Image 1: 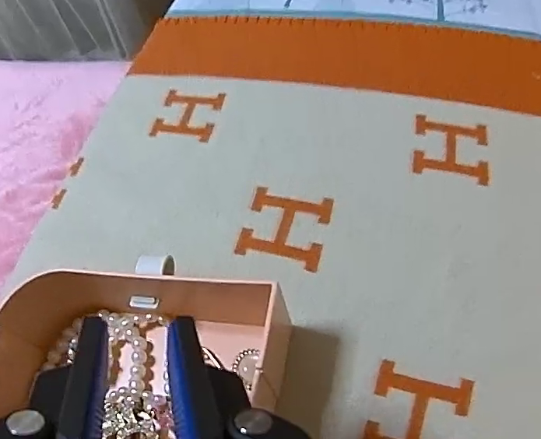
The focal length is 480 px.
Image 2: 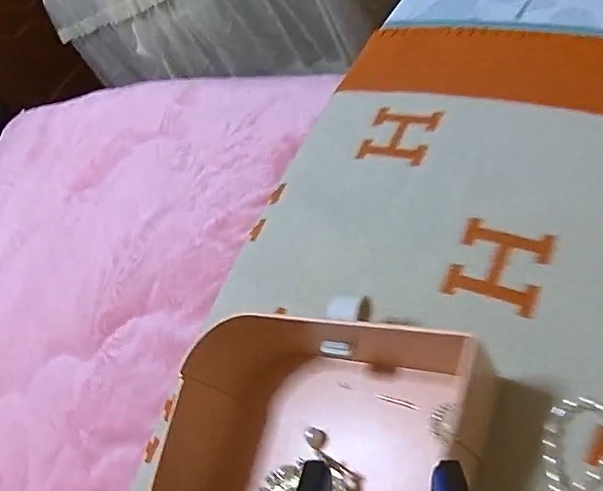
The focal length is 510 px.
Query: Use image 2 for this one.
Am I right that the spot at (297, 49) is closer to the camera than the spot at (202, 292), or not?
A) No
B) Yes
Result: A) No
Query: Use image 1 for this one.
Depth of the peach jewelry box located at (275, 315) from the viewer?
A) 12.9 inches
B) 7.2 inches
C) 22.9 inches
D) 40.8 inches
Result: B) 7.2 inches
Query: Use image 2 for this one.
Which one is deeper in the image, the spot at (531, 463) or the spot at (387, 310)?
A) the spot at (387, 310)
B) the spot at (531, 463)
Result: A) the spot at (387, 310)
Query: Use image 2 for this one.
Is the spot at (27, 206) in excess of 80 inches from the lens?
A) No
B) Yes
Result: A) No
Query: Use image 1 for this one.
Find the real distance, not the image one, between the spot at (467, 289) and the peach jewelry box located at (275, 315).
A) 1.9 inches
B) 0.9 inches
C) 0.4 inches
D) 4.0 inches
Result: D) 4.0 inches
